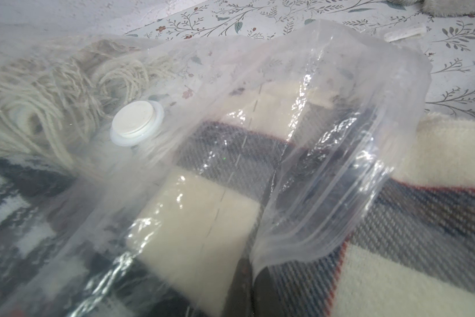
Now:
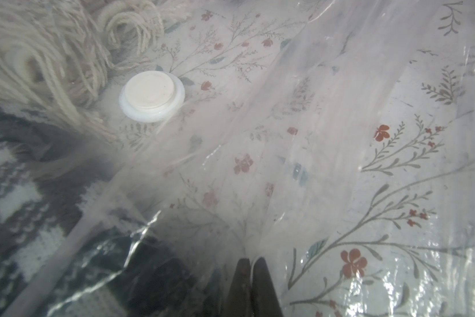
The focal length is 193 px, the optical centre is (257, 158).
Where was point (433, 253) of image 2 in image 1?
out of view
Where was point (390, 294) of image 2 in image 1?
out of view
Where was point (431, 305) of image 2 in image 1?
out of view
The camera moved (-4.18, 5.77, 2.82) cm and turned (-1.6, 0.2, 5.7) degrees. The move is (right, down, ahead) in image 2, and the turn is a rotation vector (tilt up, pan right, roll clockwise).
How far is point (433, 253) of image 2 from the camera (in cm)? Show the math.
In image 1: out of view, so can't triangulate
Estimated depth ≈ 10.5 cm
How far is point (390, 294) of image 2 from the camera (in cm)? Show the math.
In image 1: out of view, so can't triangulate
Estimated depth ≈ 10.2 cm
